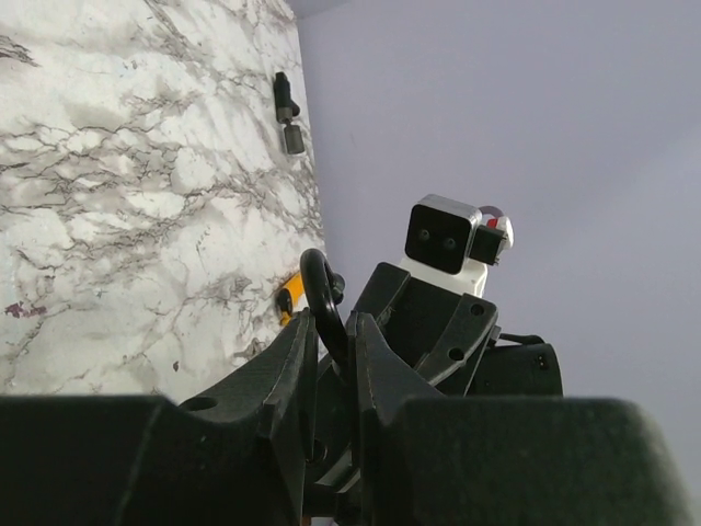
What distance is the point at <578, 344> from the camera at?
Its depth is about 737 mm.
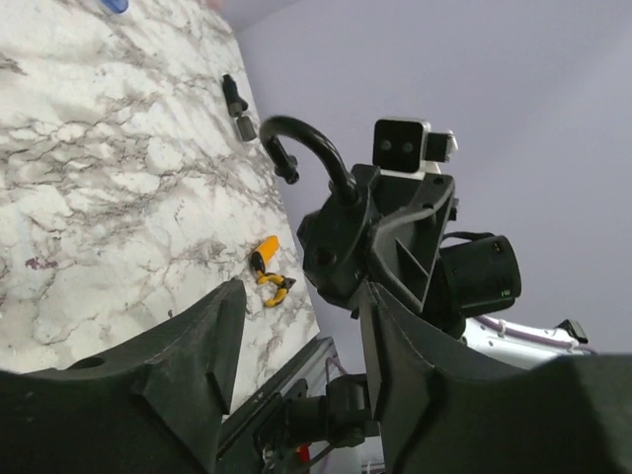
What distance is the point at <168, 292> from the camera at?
Its depth is about 424 mm.
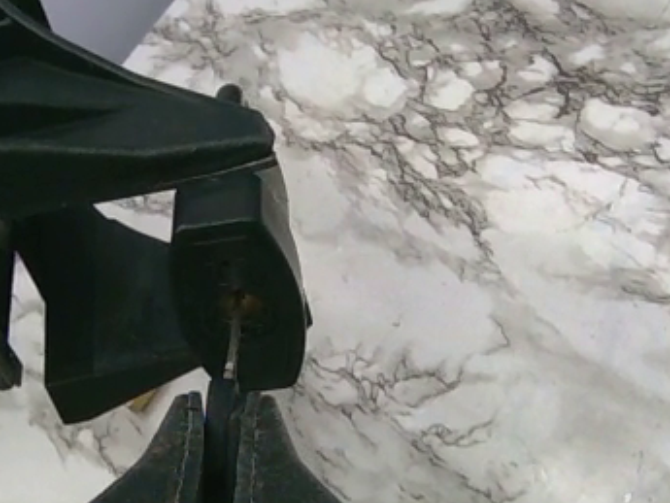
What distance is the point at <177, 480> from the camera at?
Its depth is about 96 mm.
